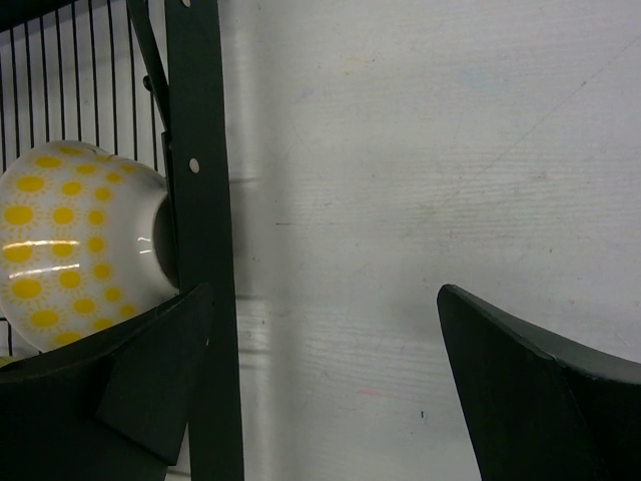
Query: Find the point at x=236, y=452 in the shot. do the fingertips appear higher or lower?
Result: Higher
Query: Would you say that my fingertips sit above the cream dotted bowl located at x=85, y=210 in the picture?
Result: No
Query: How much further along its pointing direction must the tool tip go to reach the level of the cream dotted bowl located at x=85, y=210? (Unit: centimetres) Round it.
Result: Approx. 4 centimetres
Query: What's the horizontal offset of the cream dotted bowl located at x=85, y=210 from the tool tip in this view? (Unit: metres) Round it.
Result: 0.11 metres left
